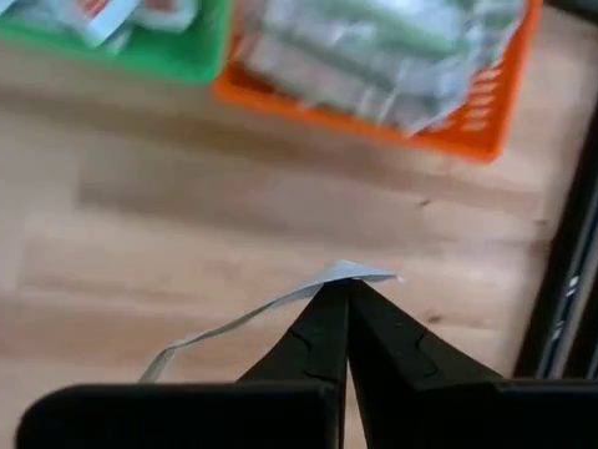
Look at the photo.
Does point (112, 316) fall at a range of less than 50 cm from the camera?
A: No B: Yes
B: Yes
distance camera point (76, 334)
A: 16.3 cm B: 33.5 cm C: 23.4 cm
C: 23.4 cm
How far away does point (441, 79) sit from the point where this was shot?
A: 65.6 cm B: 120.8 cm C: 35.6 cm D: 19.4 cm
D: 19.4 cm
